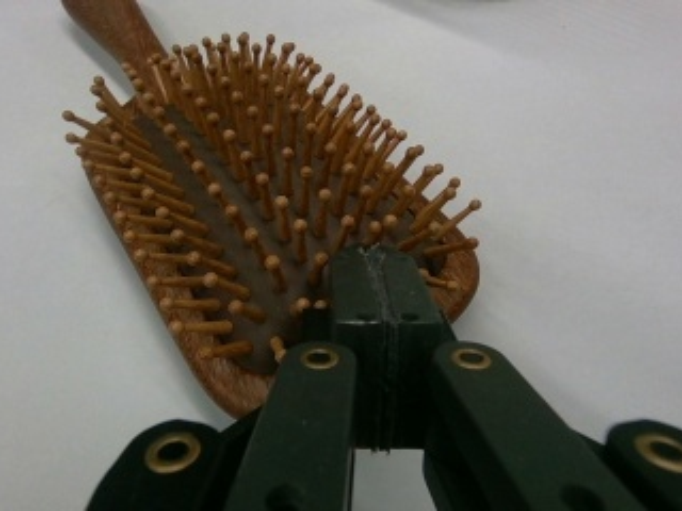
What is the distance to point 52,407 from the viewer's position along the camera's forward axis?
11.1cm

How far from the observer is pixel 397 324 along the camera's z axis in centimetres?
7.4

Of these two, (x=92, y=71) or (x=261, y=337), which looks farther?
(x=92, y=71)

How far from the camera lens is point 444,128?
183 millimetres

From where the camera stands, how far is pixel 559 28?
0.766 feet

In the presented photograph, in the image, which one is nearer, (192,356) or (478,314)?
(192,356)

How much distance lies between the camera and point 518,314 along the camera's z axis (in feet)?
0.439

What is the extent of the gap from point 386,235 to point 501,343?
0.145 feet

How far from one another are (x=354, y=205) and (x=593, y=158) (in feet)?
0.346

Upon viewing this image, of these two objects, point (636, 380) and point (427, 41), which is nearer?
point (636, 380)

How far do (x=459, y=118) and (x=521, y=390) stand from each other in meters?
0.146

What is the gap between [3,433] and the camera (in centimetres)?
10.7

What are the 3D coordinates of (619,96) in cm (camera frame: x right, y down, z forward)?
(11.9, -6.8, 20.0)

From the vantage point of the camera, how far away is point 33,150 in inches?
6.54

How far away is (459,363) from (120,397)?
0.287 feet

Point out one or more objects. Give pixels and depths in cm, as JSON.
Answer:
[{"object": "brush", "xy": [229, 233], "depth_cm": 11.7}]

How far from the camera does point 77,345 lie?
12.1cm

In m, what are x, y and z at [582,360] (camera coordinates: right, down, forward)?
(0.065, 0.028, 0.126)
